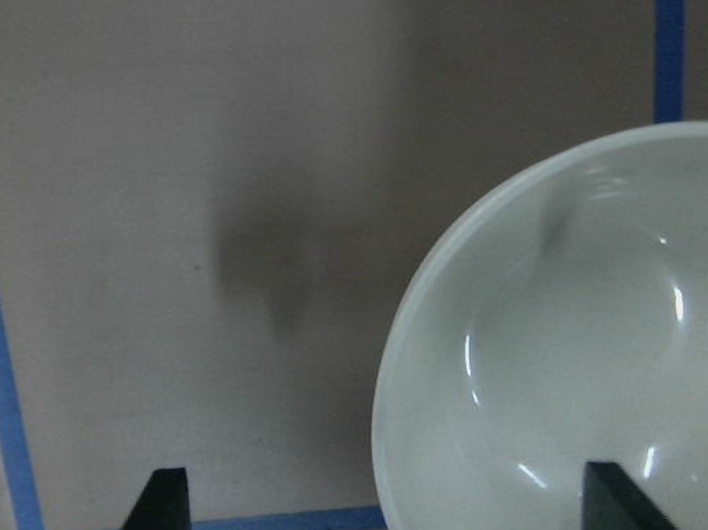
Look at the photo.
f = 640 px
The distance from the fingertips to the bowl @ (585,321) is 4.2 inches.
